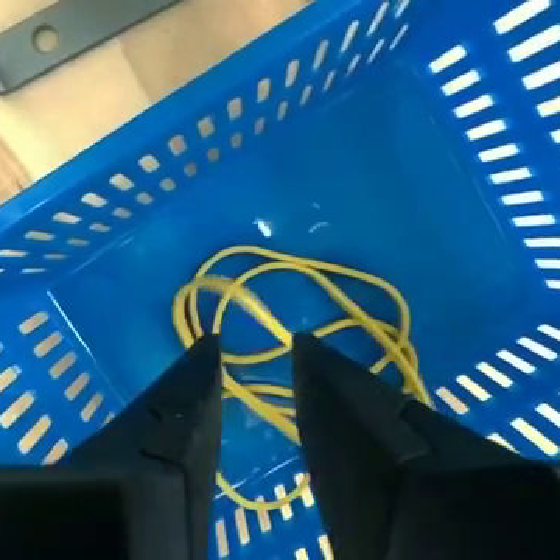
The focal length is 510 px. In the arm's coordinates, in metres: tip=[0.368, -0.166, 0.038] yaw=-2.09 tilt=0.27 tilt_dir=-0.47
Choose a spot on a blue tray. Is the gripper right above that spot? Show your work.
Blue tray: at (444, 145)
Going straight down, the gripper lands at: (255, 326)
Offset right in the picture ~ 0.053 m
Offset up in the picture ~ 0.054 m
Picture right, in the arm's axes = (cos(yaw), sin(yaw)) = (cos(-2.09), sin(-2.09)) = (-0.496, -0.868)
Picture up, in the arm's axes = (-sin(yaw), cos(yaw)) = (0.868, -0.496)
Move = offset right * picture right + offset up * picture up = 0.053 * (-0.496, -0.868) + 0.054 * (0.868, -0.496) = (0.021, -0.073) m
New position = tip + move = (0.368, -0.166) + (0.021, -0.073) = (0.389, -0.239) m
Distance to move = sqrt(0.021**2 + (-0.073)**2) = 0.076 m
Lined up (within 0.02 m)? 0.076 >= 0.02, so no
